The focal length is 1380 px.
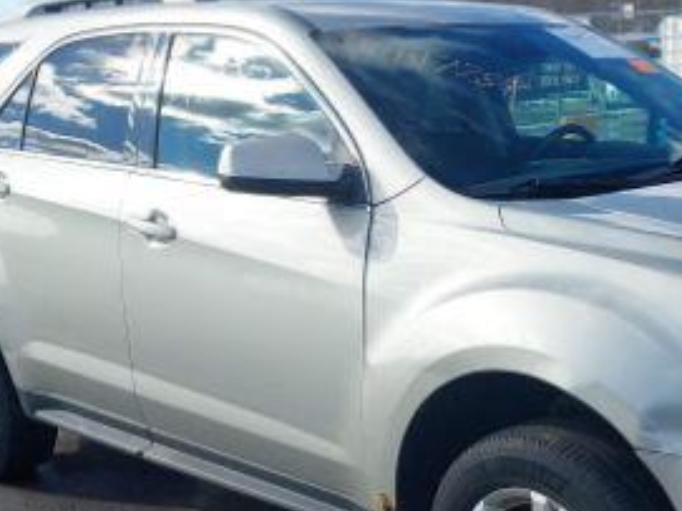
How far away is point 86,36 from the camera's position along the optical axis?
520 cm

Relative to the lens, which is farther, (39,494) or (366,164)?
(39,494)

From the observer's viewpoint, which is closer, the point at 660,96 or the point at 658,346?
the point at 658,346

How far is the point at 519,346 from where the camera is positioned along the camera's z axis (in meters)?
3.26

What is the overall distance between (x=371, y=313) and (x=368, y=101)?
66 cm

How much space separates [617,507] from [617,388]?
27cm

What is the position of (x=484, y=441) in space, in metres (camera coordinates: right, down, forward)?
(0.36, 0.46, 3.41)

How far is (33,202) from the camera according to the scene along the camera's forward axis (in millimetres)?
5161

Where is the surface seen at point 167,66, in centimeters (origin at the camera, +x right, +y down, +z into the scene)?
(-57, -62, 471)

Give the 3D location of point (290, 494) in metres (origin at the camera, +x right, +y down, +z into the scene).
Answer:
(-0.15, 0.73, 4.19)

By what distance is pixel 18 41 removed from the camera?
5.73m

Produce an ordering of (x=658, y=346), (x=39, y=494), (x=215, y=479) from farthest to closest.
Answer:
1. (x=39, y=494)
2. (x=215, y=479)
3. (x=658, y=346)

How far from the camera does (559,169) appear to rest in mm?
3985

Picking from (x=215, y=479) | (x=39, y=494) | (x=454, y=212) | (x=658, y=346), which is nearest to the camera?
(x=658, y=346)

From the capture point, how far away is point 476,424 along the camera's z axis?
11.9 ft

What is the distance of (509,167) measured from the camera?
394 centimetres

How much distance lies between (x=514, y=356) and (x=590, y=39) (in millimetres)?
1925

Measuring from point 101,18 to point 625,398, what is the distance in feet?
9.36

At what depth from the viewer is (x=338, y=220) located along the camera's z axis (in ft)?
12.8

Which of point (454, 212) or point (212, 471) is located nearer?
point (454, 212)

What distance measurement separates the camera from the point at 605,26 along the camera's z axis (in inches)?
868

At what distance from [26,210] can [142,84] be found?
751 mm

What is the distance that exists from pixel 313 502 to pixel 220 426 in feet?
1.42
